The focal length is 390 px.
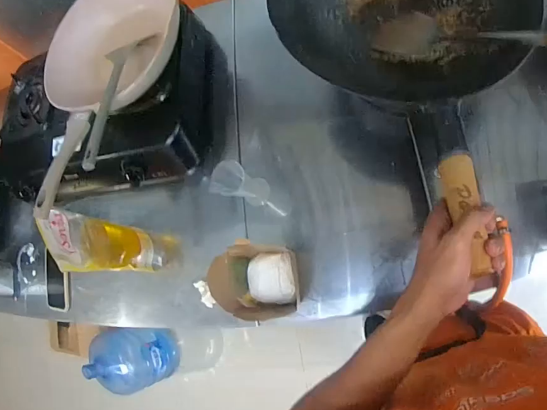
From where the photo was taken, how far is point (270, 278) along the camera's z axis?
609 mm

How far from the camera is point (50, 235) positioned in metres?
0.525

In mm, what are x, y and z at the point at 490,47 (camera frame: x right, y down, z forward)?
(310, -223, 460)

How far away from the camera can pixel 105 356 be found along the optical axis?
1339 mm

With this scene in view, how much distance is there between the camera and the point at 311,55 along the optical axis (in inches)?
18.73

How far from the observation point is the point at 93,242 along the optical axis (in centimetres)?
60.2

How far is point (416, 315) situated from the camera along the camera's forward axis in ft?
1.054

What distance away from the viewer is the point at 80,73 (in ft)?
1.993

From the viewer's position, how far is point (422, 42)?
1.648 ft

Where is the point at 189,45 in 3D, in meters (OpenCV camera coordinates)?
(-0.169, -0.294, 0.681)

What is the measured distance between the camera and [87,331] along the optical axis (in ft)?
4.842

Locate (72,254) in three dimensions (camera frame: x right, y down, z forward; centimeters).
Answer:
(-31.9, 8.7, 54.9)
